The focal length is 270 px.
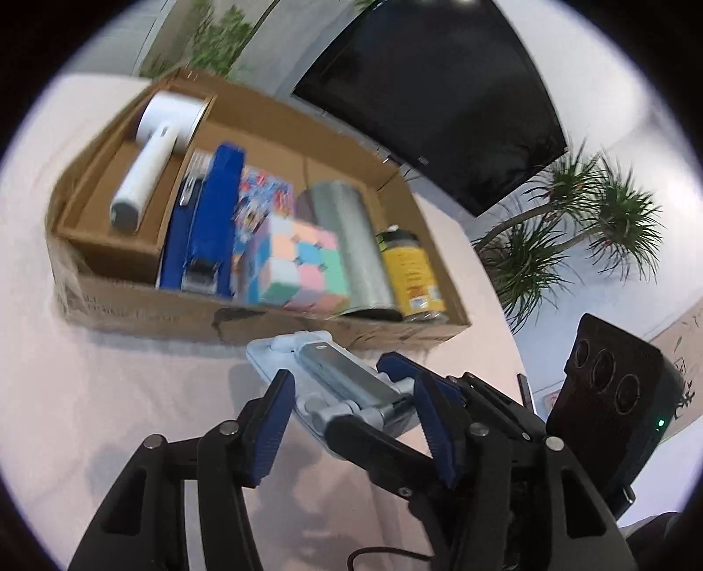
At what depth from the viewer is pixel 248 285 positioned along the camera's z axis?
0.177 metres

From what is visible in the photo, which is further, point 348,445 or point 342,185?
point 342,185

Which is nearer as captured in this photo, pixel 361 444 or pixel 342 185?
pixel 361 444

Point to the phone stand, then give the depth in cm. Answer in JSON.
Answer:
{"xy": [338, 387], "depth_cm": 12.7}

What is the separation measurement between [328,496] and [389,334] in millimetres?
169

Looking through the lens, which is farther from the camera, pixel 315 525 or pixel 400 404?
pixel 315 525

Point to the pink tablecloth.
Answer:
[110, 387]

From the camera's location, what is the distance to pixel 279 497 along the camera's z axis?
0.543ft

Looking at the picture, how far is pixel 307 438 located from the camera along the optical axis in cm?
21.0

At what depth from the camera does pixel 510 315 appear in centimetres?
128.9

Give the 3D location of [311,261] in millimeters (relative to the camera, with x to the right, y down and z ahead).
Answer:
(-27, -27, 181)

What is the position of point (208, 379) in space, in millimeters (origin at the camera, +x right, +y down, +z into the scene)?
(-109, 60, 180)

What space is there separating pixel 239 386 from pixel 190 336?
0.180 ft

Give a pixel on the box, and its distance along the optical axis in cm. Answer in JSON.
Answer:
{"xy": [145, 308], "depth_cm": 12.8}

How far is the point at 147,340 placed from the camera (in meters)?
0.159

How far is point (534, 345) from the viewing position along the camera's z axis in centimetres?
137.2

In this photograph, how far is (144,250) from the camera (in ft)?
0.418

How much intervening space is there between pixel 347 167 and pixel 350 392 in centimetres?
44.4

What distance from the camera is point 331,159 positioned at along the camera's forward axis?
0.438 meters

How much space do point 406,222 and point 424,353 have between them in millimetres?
223
